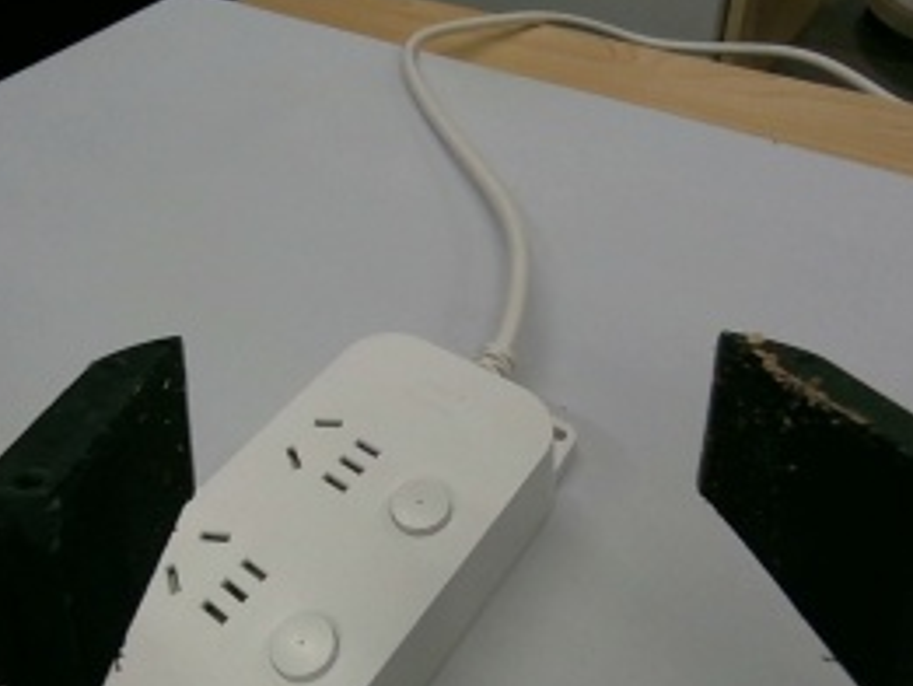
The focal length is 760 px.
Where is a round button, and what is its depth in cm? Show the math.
Pixel: (306, 638)
Opposite edges: (271, 647), (337, 647)
Span in the image = 337 - 271 = 66 px
Physical span ≈ 1.5 cm
Depth = focal length × physical span / span in the image = 760 × 1.5 / 66 = 17.3 cm
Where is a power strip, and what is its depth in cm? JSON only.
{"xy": [355, 530], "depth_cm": 18.9}
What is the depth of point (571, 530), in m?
0.22
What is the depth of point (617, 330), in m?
0.27
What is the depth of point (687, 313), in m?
0.27
